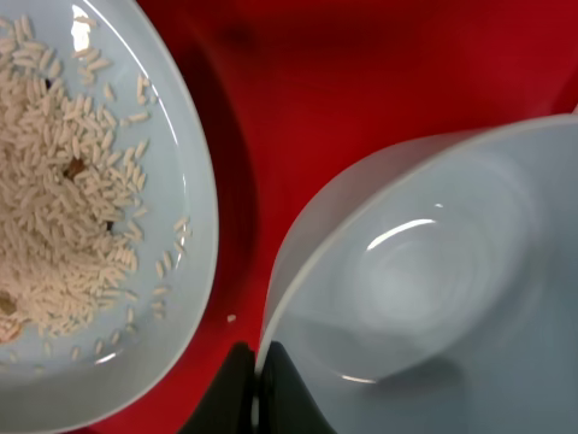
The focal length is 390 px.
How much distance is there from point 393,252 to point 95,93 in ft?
0.338

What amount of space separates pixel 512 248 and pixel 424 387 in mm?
54

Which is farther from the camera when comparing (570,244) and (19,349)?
(19,349)

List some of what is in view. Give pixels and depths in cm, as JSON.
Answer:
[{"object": "light blue bowl", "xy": [441, 265], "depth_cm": 12.5}, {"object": "light blue plate", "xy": [165, 350], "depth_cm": 13.4}, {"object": "red tray", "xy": [357, 83], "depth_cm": 12.0}]

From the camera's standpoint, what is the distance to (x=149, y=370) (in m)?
0.136

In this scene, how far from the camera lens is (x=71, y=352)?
0.486 ft

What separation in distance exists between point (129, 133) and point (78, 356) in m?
0.093

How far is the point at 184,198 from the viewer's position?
0.128m

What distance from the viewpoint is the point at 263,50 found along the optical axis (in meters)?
0.115

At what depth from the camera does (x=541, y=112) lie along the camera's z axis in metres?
0.125

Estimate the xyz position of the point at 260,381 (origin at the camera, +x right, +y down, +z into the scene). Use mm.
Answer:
(-6, 32, 77)

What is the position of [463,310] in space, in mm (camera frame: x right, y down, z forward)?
(56, 30, 131)

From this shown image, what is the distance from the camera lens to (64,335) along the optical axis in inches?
5.71

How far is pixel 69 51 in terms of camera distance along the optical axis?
0.110m

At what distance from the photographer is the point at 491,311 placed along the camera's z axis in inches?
5.07

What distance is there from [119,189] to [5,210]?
0.125ft

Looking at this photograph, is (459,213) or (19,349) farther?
(19,349)
